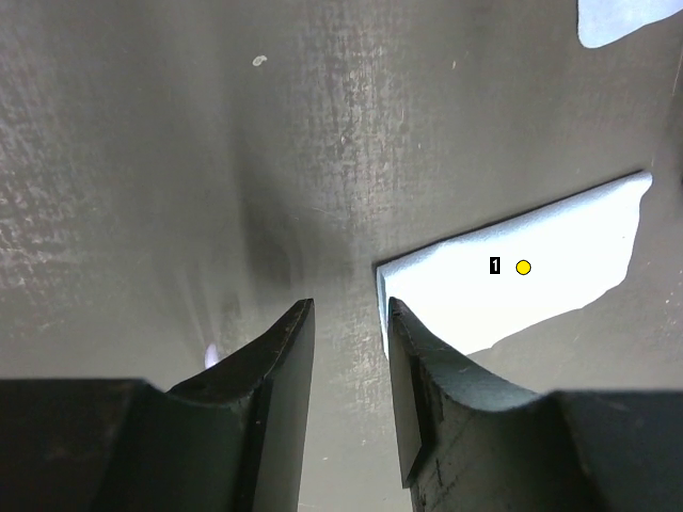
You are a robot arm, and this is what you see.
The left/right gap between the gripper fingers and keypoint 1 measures 81 millimetres right.
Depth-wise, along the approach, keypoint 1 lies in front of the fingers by 41 millimetres.
